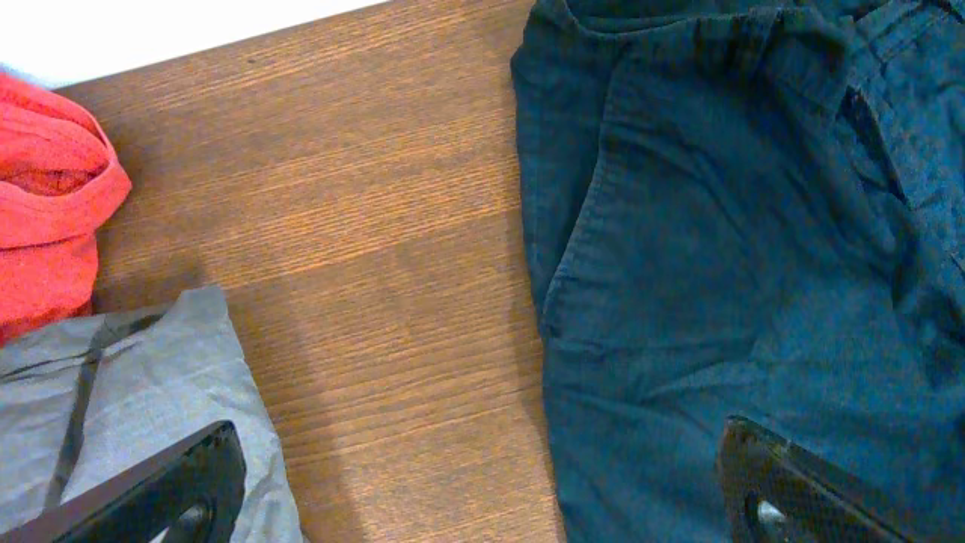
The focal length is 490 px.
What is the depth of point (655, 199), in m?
0.276
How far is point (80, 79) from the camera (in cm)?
29.1
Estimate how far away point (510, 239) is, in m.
0.283
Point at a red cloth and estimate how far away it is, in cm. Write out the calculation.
Position in the image: (65, 183)
Edges: (65, 98), (65, 317)
Size in the image = 317 - 98 = 219 px
Real size ≈ 12.1 cm
Depth = focal length * real size / size in the image = 490 * 12.1 / 219 = 27.1 cm
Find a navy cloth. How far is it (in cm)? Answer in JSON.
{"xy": [742, 127], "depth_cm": 28.1}
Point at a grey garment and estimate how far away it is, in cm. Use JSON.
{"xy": [139, 371], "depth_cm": 22.7}
